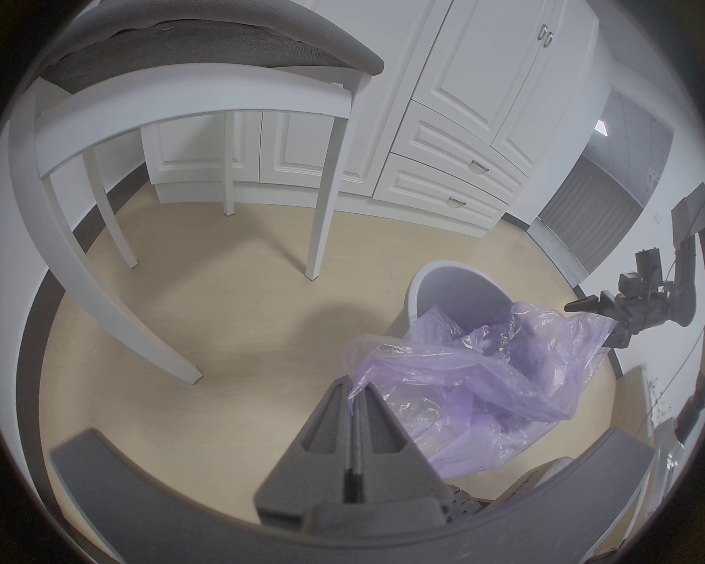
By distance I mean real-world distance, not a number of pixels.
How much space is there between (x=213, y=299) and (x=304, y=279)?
216 mm

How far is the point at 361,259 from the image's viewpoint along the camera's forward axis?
1.865ft

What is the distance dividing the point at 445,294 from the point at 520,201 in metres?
2.243

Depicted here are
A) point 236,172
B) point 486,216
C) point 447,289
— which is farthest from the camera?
point 486,216

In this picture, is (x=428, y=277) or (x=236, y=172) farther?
(x=236, y=172)

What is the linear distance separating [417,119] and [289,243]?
55.9 centimetres

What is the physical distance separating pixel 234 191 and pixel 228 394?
0.606 metres

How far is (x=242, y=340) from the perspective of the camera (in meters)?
0.324

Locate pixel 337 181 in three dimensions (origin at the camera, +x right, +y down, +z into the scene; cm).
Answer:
(-2.3, -16.7, 29.1)

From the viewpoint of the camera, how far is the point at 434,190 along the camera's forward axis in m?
0.694

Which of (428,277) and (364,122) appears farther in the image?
(364,122)

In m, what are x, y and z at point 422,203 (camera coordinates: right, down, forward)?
(0.297, -0.332, 0.738)

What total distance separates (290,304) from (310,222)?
32.9cm

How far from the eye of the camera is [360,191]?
65.2cm

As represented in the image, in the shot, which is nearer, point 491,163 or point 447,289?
point 447,289

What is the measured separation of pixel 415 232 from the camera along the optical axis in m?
0.787

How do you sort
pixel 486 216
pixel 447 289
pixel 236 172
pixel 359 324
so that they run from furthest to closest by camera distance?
pixel 486 216 → pixel 236 172 → pixel 359 324 → pixel 447 289

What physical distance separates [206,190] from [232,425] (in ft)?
2.243

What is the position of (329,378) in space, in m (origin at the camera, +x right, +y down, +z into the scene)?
(-0.041, 0.178, 0.329)

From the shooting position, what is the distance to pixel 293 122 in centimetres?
42.4

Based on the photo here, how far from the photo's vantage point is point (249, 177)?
0.517m

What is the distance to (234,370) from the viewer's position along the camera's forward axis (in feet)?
0.939

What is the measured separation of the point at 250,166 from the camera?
493 mm
